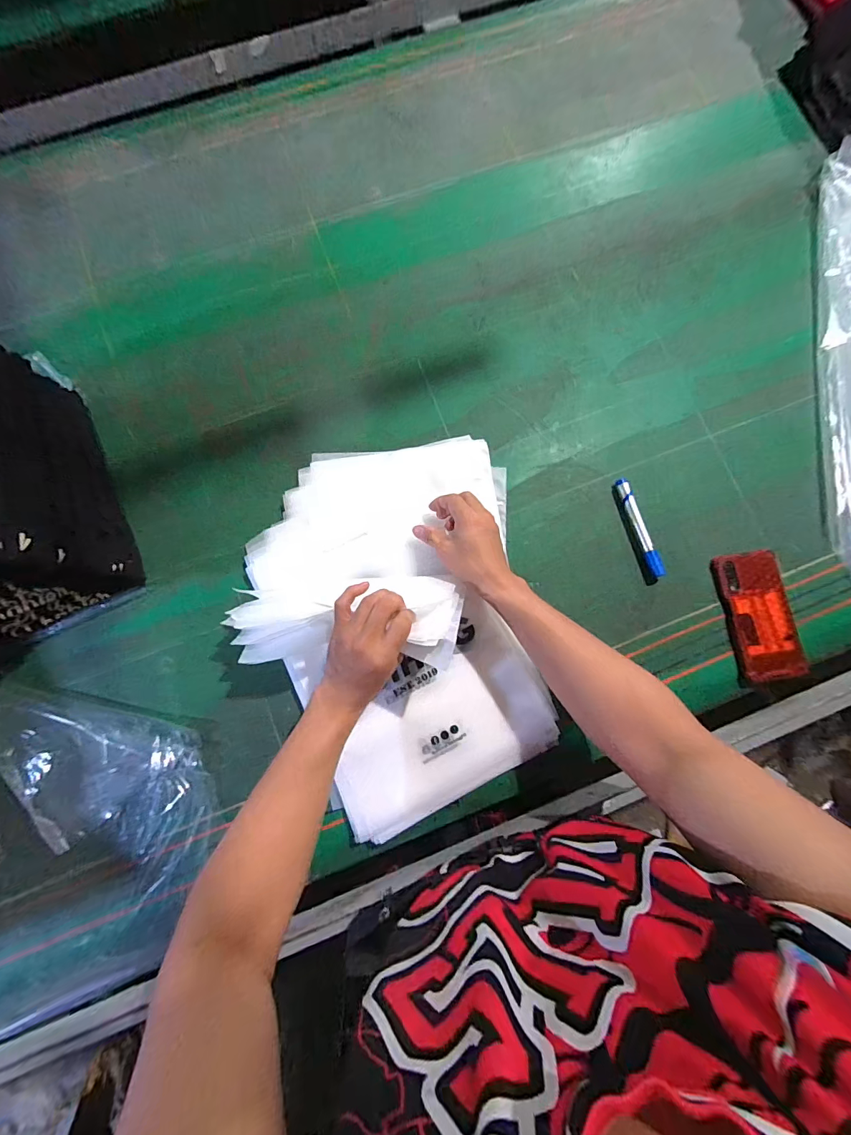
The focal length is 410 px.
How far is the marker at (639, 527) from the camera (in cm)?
54.0
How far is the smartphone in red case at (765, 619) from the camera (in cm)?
51.9
